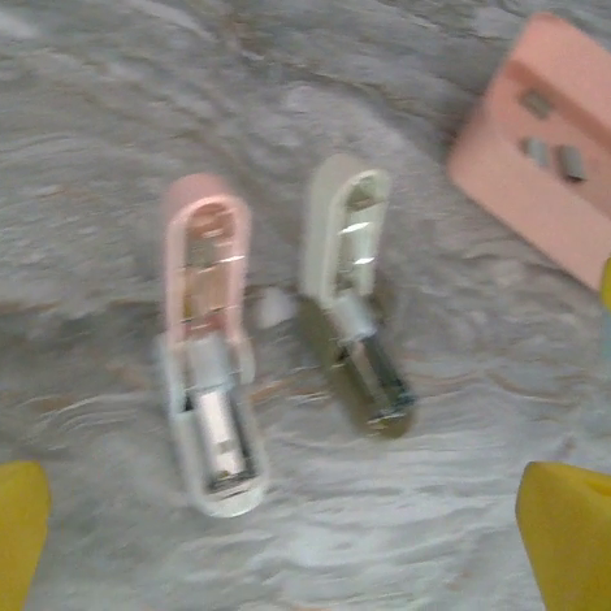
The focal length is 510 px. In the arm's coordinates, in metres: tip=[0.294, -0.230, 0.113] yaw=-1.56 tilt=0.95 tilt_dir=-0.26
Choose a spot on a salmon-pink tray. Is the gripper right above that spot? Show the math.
Salmon-pink tray: pixel (529, 195)
Where the gripper would land: (189, 517)
Error right in the image ≈ 0.153 m
Error up in the image ≈ 0.147 m
Image right, in the arm's axes = (cos(yaw), sin(yaw)) = (cos(-1.56), sin(-1.56)) = (0.011, -1.000)
Image up, in the arm's axes = (-sin(yaw), cos(yaw)) = (1.000, 0.011)
Move = error right × image right + error up × image up = 0.153 × (0.011, -1.000) + 0.147 × (1.000, 0.011) = (0.149, -0.151) m
Goal = tip + move = (0.294, -0.230) + (0.149, -0.151) = (0.443, -0.381) m
Distance to move = √(0.149² + (-0.151)²) = 0.212 m
Lined up (within 0.02 m)? 0.212 ≥ 0.02, so no
